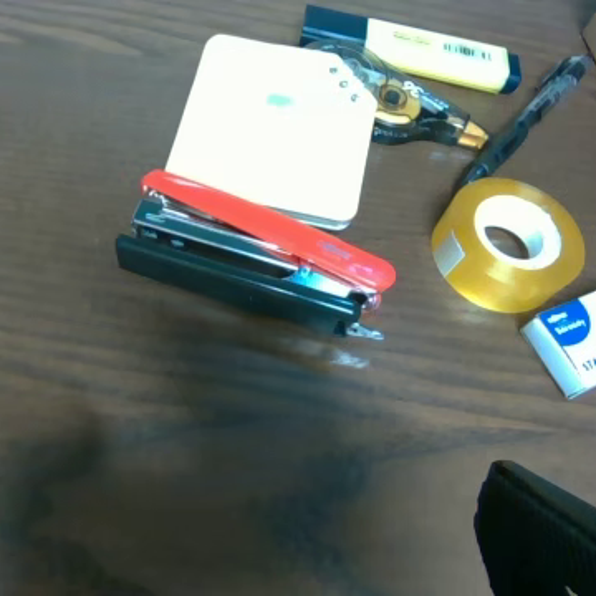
Is a rightward move in the image the correct choice for getting from the tape roll @ x=472, y=285 to the stapler @ x=257, y=257?
Answer:
no
From the viewpoint of someone facing the lens, which side is the tape roll @ x=472, y=285 on when compared to the stapler @ x=257, y=257, left or right?
Answer:
left
